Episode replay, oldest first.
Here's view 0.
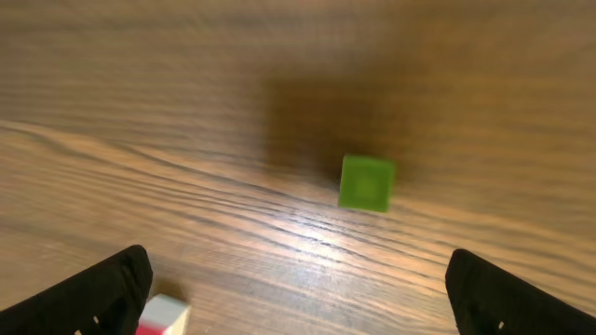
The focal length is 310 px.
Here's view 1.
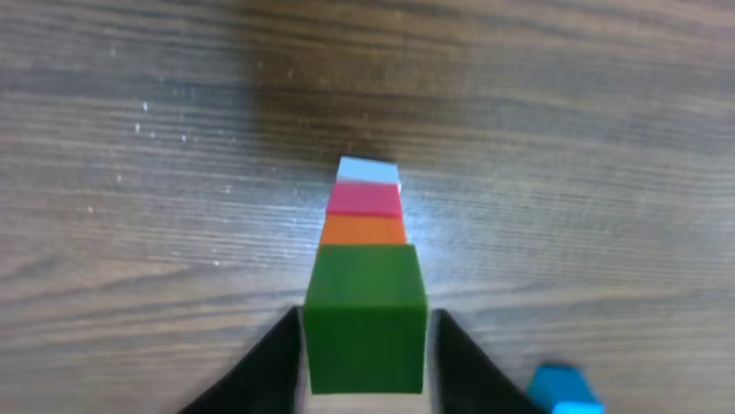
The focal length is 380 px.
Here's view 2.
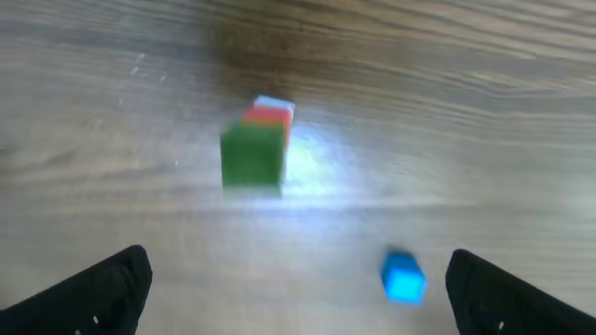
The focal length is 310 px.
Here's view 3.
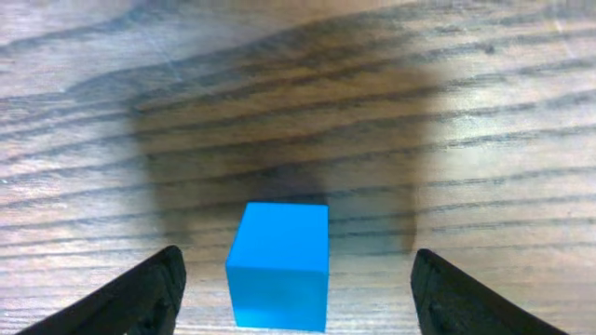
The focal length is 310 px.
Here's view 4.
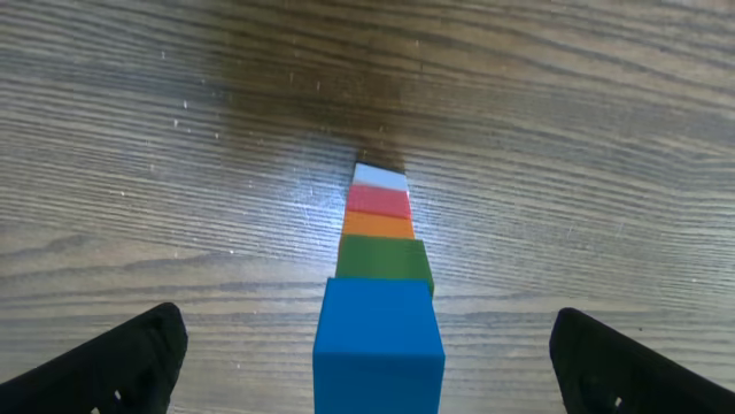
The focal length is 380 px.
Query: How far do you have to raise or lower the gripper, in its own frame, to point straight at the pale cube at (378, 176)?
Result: You need 2 mm up.
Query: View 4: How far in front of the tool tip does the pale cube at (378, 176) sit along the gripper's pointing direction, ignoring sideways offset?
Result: Around 95 mm forward.
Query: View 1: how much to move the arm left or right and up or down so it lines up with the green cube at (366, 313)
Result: The move is 0 mm to the left and 16 mm up.
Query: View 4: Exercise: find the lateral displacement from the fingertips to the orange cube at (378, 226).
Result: Best guess: 3 mm to the right.
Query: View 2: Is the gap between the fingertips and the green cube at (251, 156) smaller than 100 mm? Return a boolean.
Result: true
